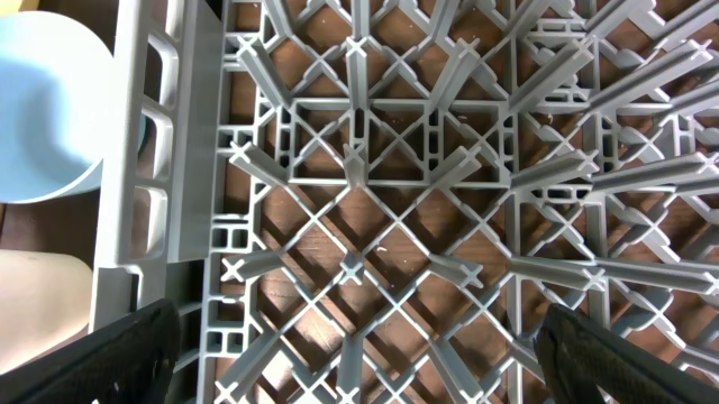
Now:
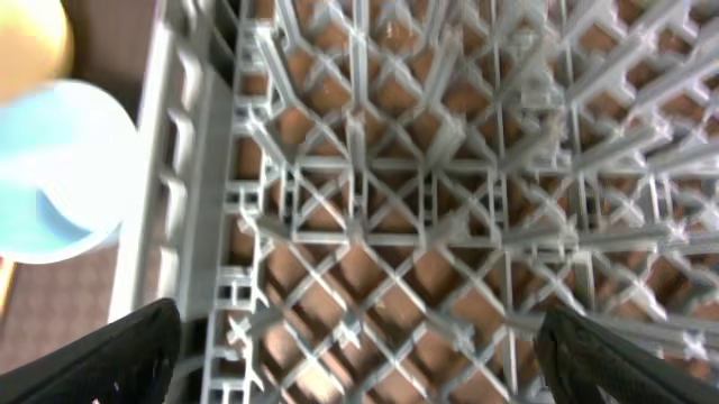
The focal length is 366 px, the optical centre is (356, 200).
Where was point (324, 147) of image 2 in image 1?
[322, 83]
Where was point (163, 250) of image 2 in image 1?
[151, 190]
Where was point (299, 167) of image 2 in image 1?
[295, 104]
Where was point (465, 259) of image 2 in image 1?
[471, 203]
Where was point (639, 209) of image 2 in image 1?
[659, 148]
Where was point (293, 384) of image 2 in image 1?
[293, 328]
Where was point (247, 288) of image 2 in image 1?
[243, 232]
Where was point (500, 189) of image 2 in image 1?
[511, 128]
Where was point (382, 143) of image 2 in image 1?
[385, 78]
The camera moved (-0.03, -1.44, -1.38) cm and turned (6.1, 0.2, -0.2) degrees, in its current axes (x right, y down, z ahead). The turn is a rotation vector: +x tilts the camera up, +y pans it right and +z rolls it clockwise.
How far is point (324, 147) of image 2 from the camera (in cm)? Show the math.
In image 1: (322, 83)
Lens distortion: small
With the camera's turn undone = (322, 83) rotated by (-6.1, -0.2, 0.2) degrees = (322, 125)
Disparity in y = 125 - 147 = -22 px
Pixels from centre = 125 - 200 = -75 px
Depth = (focal length * move down - pixels from centre * move ahead) / disparity = (366 * (-1.44) - (-75) * (-1.38)) / (-22) = (-527.04 - 103.5) / (-22) = -630.54 / (-22) = 28.7 cm
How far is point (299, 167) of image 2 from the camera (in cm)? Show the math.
In image 1: (295, 104)
Lens distortion: small
With the camera's turn undone = (295, 104) rotated by (-6.1, -0.2, 0.2) degrees = (295, 144)
Disparity in y = 144 - 167 = -23 px
Pixels from centre = 144 - 200 = -56 px
Depth = (focal length * move down - pixels from centre * move ahead) / disparity = (366 * (-1.44) - (-56) * (-1.38)) / (-23) = (-527.04 - 77.28) / (-23) = -604.32 / (-23) = 26.3 cm
